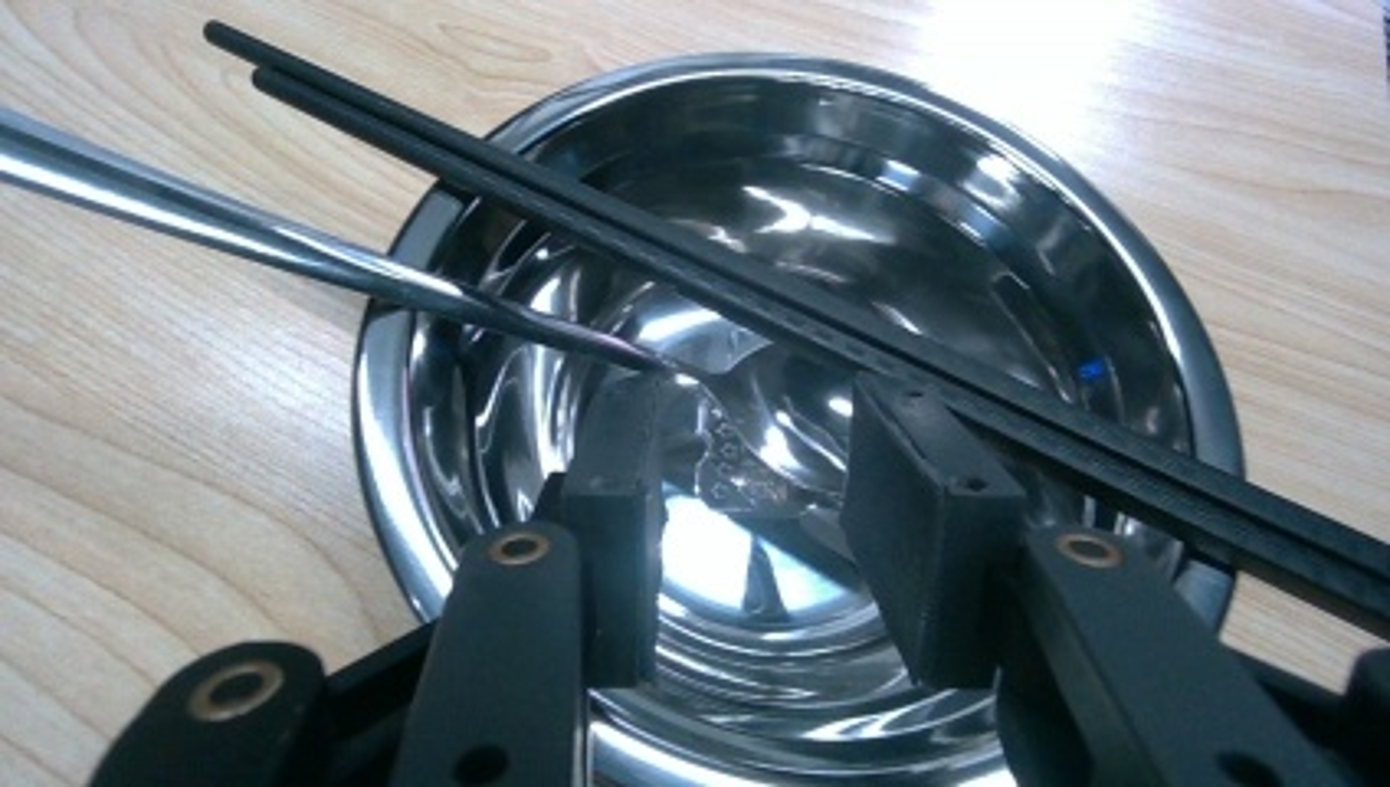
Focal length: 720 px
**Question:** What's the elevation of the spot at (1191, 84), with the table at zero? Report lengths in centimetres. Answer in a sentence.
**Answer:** It's 0.0cm up.

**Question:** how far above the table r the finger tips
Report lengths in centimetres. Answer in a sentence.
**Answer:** The tips are 4.3cm up.

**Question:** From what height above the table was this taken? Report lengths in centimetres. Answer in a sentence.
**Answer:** The camera is at 14.3cm.

